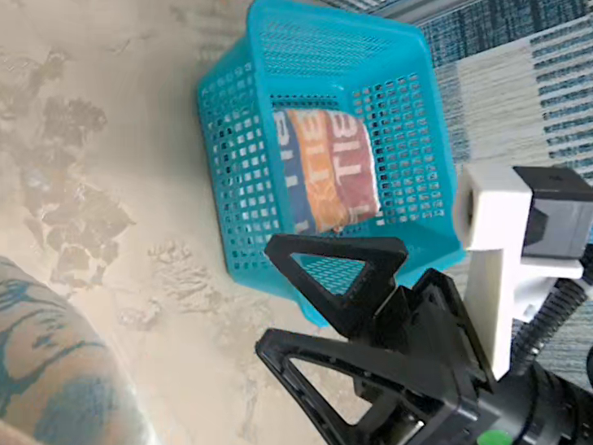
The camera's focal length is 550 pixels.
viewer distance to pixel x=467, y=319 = 31.4 cm.
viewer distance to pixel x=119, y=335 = 42.6 cm.
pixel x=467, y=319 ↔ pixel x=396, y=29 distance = 43.8 cm.
